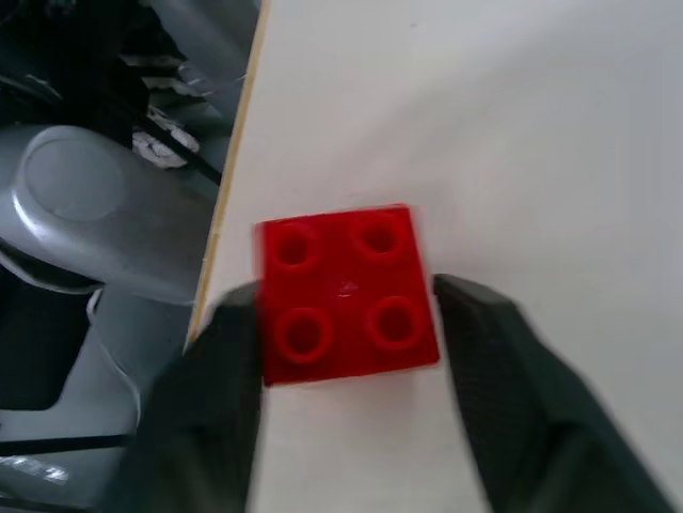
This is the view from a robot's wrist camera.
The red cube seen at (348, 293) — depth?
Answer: The red cube seen at (348, 293) sits about 8.9cm away.
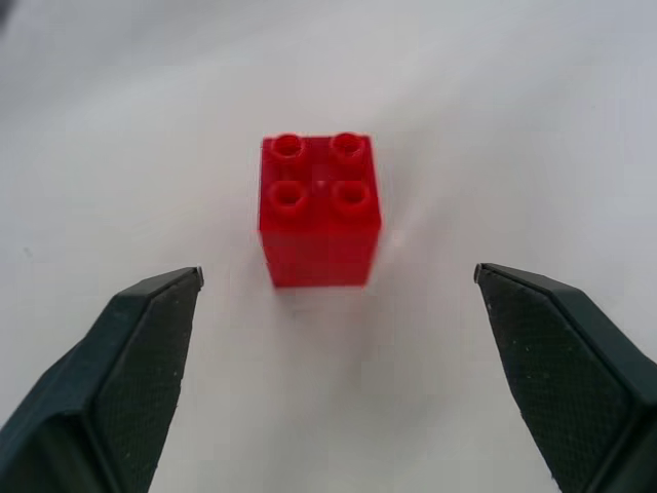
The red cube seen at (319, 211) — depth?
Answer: The red cube seen at (319, 211) sits about 11.2cm away.
